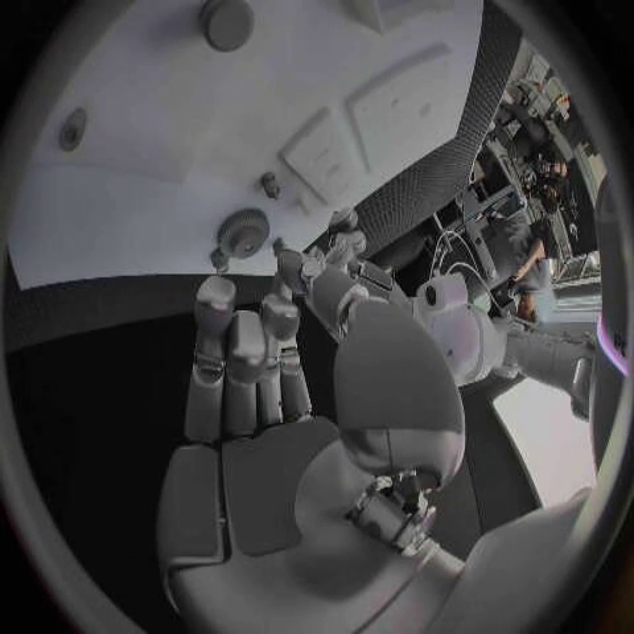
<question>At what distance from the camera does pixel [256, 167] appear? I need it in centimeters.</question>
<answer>12.7 cm.</answer>
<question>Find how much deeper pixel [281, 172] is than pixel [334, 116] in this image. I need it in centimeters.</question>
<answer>3.5 cm.</answer>
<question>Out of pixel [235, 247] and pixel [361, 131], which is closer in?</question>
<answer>Pixel [361, 131].</answer>
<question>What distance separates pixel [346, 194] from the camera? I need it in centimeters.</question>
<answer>22.5 cm.</answer>
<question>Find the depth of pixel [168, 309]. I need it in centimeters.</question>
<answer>23.3 cm.</answer>
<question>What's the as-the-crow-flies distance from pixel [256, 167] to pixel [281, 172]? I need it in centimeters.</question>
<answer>2.7 cm.</answer>
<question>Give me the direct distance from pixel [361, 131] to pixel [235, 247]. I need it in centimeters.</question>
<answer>15.8 cm.</answer>
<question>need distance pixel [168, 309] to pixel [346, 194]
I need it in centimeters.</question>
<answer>30.8 cm.</answer>
